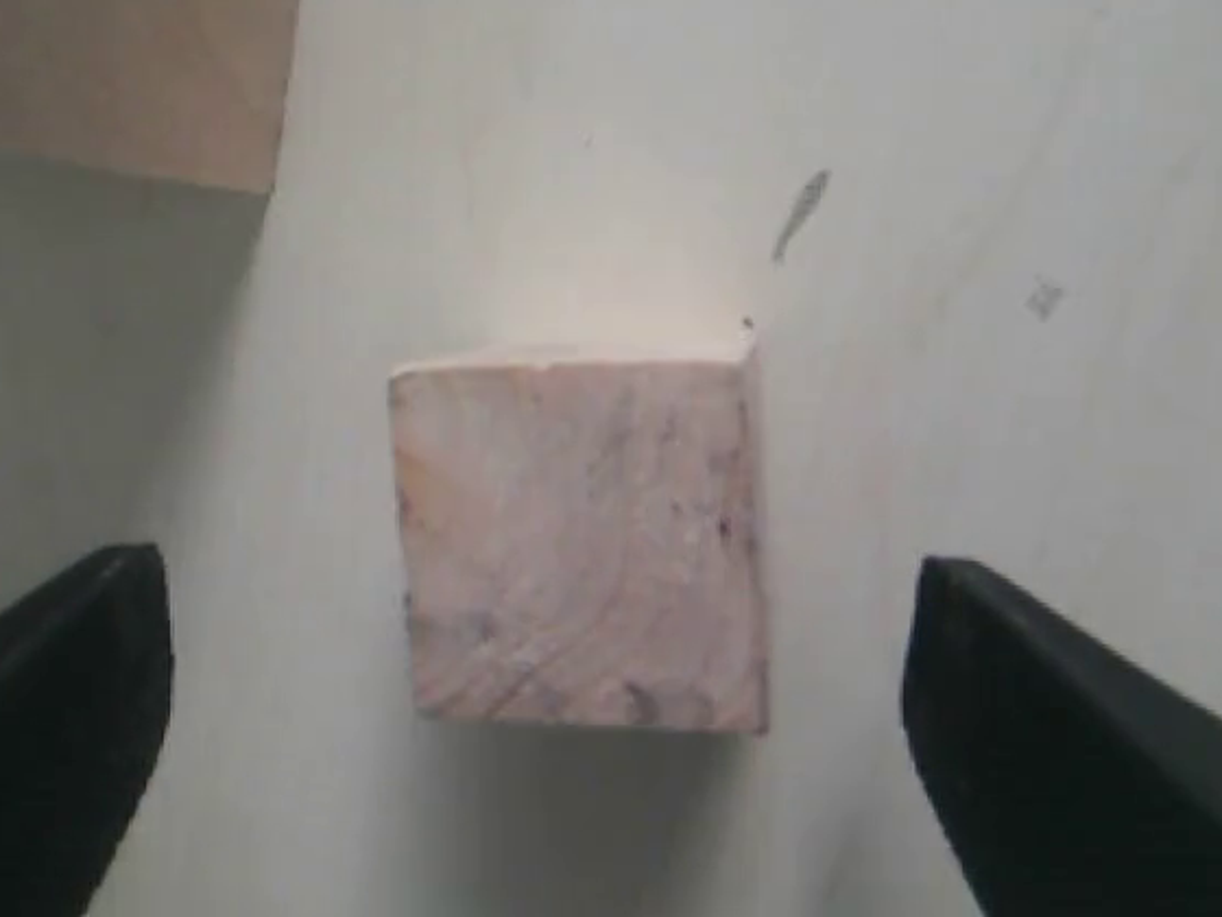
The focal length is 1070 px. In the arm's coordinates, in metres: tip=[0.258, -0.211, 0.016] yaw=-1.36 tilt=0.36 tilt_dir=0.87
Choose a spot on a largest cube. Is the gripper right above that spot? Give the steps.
Largest cube: pixel (73, 9)
Going straight down, the gripper lands at: (553, 631)
Offset right in the image ≈ -0.050 m
Offset up in the image ≈ 0.067 m
Image right, in the arm's axes = (cos(yaw), sin(yaw)) = (cos(-1.36), sin(-1.36)) = (0.209, -0.978)
Image up, in the arm's axes = (-sin(yaw), cos(yaw)) = (0.978, 0.209)
Move = offset right * image right + offset up * image up = -0.050 * (0.209, -0.978) + 0.067 * (0.978, 0.209) = (0.055, 0.063) m
Target = tip + move = (0.258, -0.211) + (0.055, 0.063) = (0.313, -0.148) m
Distance to move = sqrt(0.055^2 + 0.063^2) = 0.084 m
Lined up (within 0.02 m)? 0.084 >= 0.02, so no
